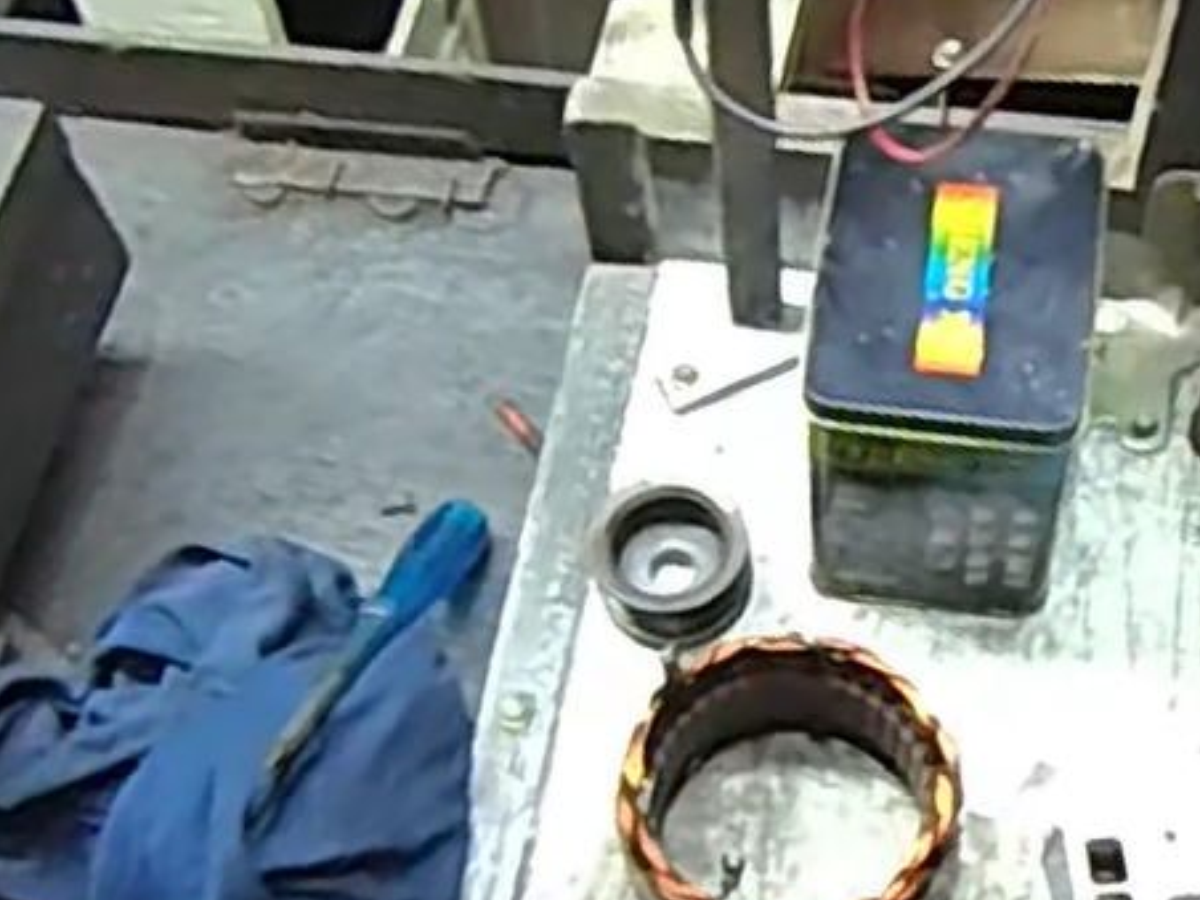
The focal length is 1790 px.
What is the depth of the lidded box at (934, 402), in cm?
66.2
